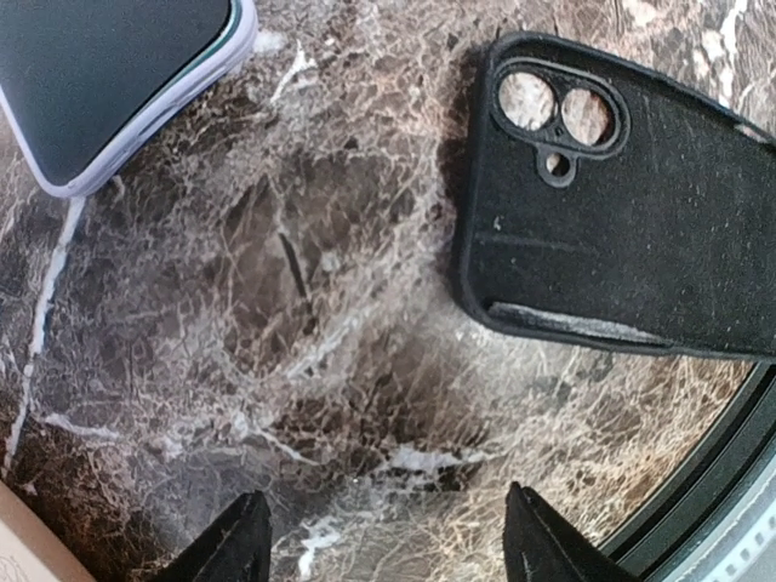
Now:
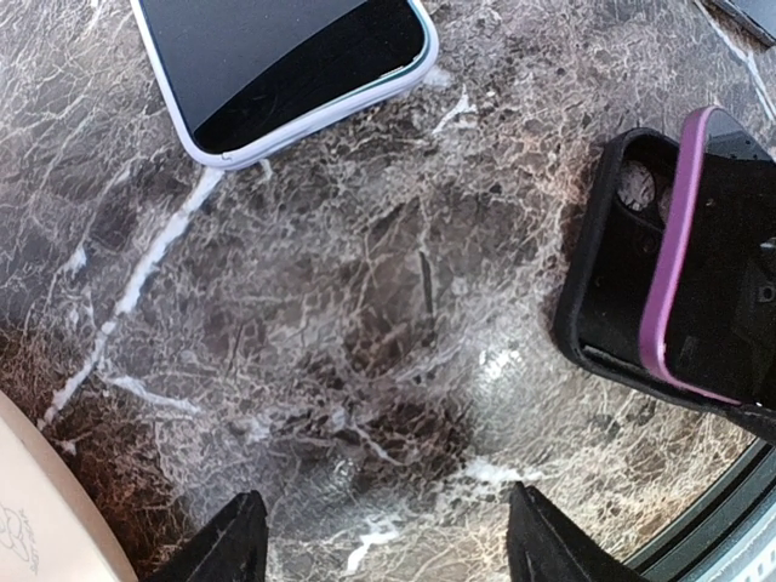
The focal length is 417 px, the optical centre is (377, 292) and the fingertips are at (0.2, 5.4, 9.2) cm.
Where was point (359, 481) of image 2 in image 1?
[281, 486]
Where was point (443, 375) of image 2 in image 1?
[336, 362]
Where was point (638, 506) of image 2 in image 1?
[617, 470]
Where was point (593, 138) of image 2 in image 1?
[464, 60]
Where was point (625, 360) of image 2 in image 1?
[553, 311]
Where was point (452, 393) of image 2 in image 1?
[352, 380]
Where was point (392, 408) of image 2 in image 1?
[291, 405]
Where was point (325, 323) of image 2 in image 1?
[202, 328]
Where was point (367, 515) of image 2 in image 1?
[301, 520]
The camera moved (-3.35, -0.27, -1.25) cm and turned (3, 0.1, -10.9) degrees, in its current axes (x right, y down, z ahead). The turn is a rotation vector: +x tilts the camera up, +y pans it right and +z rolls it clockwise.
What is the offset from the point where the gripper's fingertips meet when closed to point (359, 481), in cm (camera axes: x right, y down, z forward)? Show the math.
Same point in image 1: (281, 486)
Lens distortion: too large to triangulate
Depth by eye ~ 12.1 cm
Right of the camera ~ -0.6 cm
Down from the camera ~ 5.9 cm
Offset = (right, down, depth) - fingertips = (-0.6, 5.9, 12.1) - (0.2, 5.4, 9.2) = (-0.8, 0.5, 2.9) cm
Would closing now pinch that exact spot? no
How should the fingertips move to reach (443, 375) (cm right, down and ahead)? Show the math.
Same point in image 1: (336, 362)
Lens distortion: small
Without the rotation = (336, 362) rotated by (-3, -0.1, 10.9) degrees = (320, 375)
Shift in x = 320 - 443 = -123 px
Pixels from centre = 320 - 377 = -57 px
Depth = (focal length * move right - pixels from centre * move ahead) / shift = (417 * (-3.35) - (-57) * (-1.25)) / (-123) = (-1396.95 - 71.25) / (-123) = -1468.2 / (-123) = 11.9 cm
Right of the camera = (x - centre x) * depth / focal length = (443 - 377) * 11.9 / 417 = 1.9 cm
Down from the camera = (y - centre y) * depth / focal length = (375 - 292) * 11.9 / 417 = 2.4 cm
Offset = (right, down, depth) - fingertips = (1.9, 2.4, 11.9) - (0.2, 5.4, 9.2) = (1.7, -3.0, 2.7) cm
Would closing now pinch that exact spot? no
